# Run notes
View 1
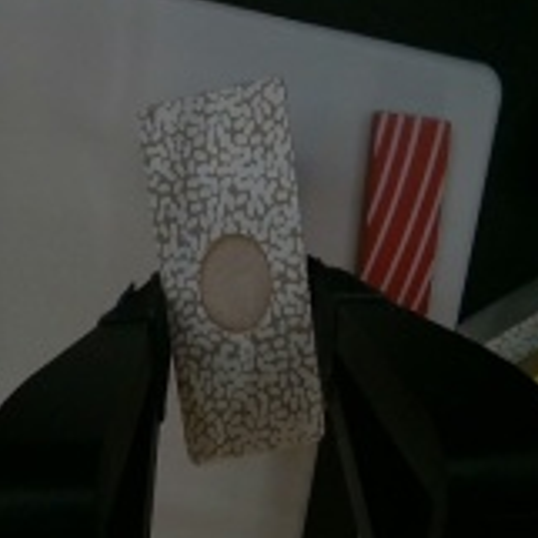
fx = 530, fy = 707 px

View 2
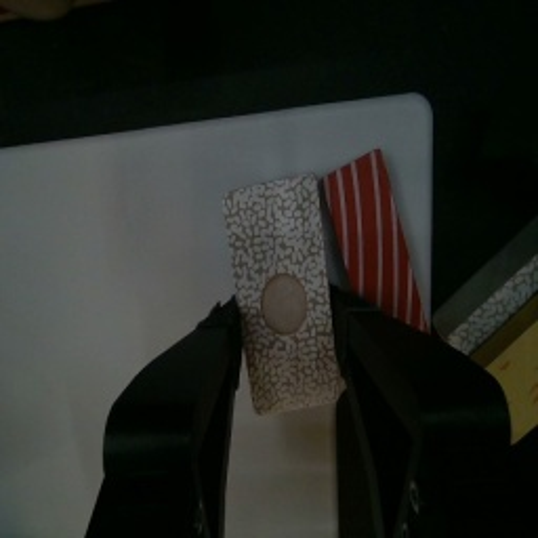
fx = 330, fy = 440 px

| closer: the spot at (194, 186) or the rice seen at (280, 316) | rice seen at (280, 316) |
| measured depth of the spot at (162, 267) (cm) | 16.2 |
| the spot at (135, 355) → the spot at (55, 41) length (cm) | 12.2 |
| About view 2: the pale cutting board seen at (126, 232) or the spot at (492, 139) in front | spot at (492, 139) |
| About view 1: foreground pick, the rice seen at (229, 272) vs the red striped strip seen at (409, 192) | rice |
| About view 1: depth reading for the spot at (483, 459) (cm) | 7.6 |
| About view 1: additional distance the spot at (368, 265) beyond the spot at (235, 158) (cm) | 7.7 |
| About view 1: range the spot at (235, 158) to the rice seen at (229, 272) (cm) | 2.0 |
